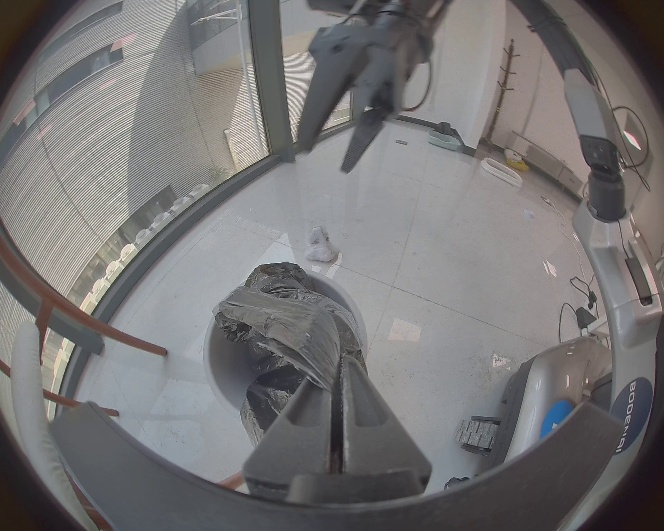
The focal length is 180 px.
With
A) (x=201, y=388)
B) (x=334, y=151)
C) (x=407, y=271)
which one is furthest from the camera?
(x=334, y=151)

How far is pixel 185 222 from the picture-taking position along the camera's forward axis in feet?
2.26

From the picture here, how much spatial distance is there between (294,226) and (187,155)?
659 millimetres

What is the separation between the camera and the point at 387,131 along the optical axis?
1624 millimetres

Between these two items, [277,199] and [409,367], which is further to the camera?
[277,199]

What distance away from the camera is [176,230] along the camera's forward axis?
0.66m

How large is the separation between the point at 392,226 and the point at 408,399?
23.43 inches

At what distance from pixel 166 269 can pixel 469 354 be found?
1.11 meters

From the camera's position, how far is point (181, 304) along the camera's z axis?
1.633ft

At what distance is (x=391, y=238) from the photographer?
0.66 meters

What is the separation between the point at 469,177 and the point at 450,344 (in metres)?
1.22

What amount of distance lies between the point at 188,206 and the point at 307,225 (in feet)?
2.11

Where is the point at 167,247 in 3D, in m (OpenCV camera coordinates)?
(-0.744, -0.080, 0.638)

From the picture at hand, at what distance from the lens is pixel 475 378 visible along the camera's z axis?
0.35 metres

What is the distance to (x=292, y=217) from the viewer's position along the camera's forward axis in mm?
742

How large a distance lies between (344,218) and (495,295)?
0.65 m

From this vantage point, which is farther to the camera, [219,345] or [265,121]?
[265,121]

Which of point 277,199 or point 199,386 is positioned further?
point 277,199

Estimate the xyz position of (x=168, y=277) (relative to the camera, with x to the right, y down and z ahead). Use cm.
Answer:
(-64.6, 4.6, 56.3)

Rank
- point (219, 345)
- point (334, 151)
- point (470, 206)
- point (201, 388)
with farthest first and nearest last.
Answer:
point (334, 151) → point (470, 206) → point (201, 388) → point (219, 345)

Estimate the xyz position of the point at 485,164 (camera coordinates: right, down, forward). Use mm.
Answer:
(1387, -909, 1171)

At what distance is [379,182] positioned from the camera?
2.980ft

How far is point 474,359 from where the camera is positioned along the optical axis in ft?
1.25
